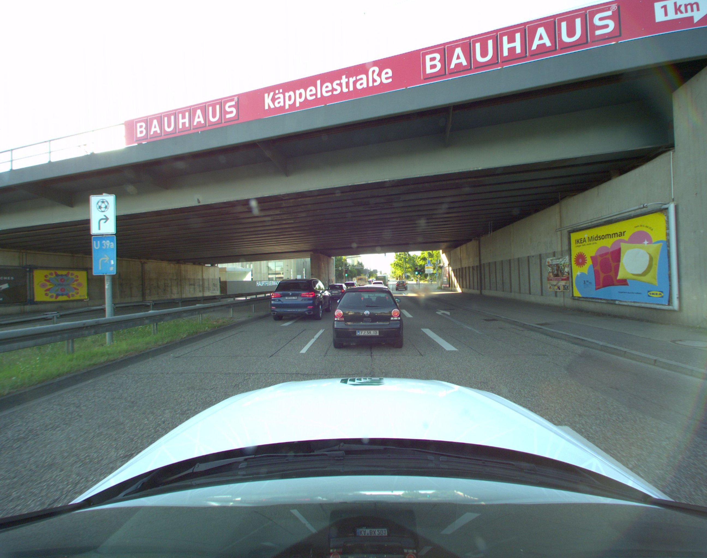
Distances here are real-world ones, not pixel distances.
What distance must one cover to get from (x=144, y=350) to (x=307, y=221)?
11242mm

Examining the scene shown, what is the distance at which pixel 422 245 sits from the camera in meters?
28.9

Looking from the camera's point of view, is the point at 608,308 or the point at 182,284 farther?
the point at 182,284

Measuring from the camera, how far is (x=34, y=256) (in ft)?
67.2

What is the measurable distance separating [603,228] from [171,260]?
42985mm

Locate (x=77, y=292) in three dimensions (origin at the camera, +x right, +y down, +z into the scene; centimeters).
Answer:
(-2463, 130, 2315)

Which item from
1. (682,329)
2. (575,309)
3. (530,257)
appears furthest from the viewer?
(530,257)

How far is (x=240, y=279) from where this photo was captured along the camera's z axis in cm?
5044

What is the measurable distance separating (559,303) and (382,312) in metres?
10.1

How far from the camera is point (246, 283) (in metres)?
52.3

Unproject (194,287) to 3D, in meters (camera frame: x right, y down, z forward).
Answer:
(-23.19, 1.40, 37.47)

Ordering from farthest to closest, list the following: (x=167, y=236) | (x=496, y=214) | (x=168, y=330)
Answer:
1. (x=167, y=236)
2. (x=496, y=214)
3. (x=168, y=330)

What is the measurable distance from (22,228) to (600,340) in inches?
995

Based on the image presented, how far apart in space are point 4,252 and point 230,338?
2462 cm

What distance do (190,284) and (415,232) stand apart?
32374 mm

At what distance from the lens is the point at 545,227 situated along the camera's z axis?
1237 centimetres

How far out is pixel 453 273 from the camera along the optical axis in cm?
2948

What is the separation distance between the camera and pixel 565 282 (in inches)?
441

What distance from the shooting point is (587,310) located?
392 inches

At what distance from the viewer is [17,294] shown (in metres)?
19.4

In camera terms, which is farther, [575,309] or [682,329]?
[575,309]

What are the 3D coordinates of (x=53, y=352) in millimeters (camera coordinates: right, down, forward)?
(-5982, 1461, 5181)
